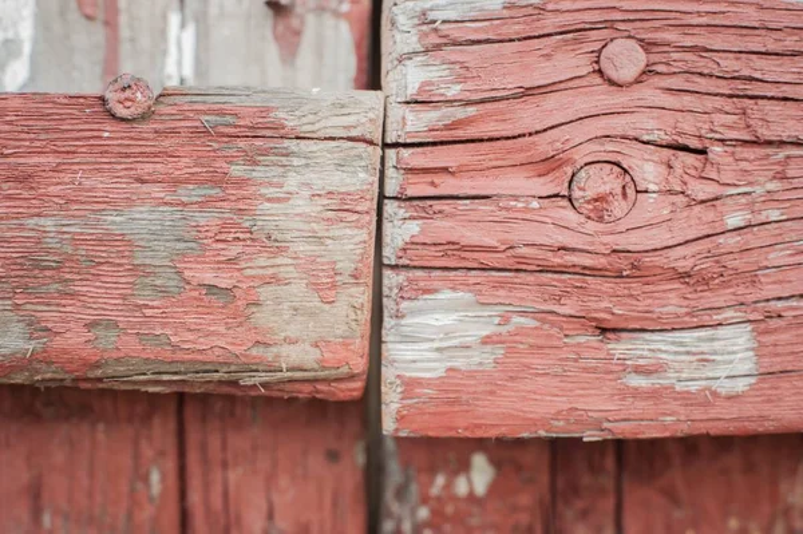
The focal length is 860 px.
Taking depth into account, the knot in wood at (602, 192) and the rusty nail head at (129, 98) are 10.9 cm apart.
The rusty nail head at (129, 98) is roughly 1.1 cm across.
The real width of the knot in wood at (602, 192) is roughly 1.5 cm.
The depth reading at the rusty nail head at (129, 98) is 19.3 cm.
